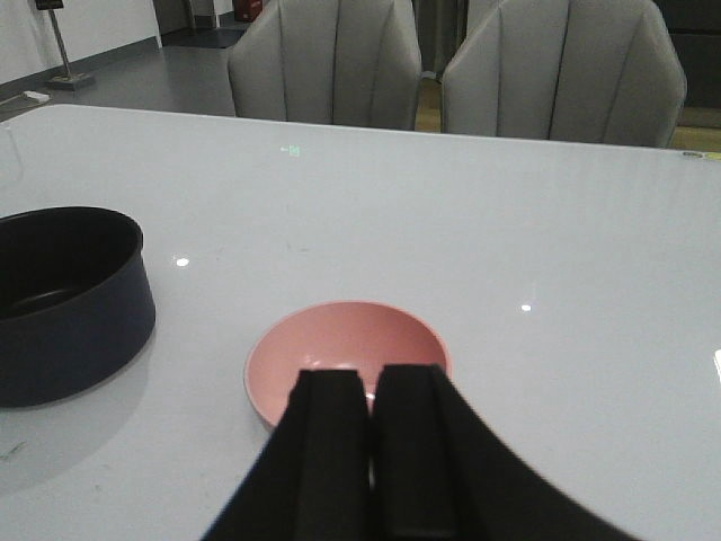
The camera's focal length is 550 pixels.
Prompt: What's the depth to the surface at (276, 102)? Report lengths in centimetres.
Response: 139.5 centimeters

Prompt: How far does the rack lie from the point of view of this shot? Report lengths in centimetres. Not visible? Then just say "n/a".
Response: n/a

Prompt: In terms of distance from the camera, does the surface at (275, 296) exceed the pink bowl? Not visible? Then just say "n/a".
Response: Yes

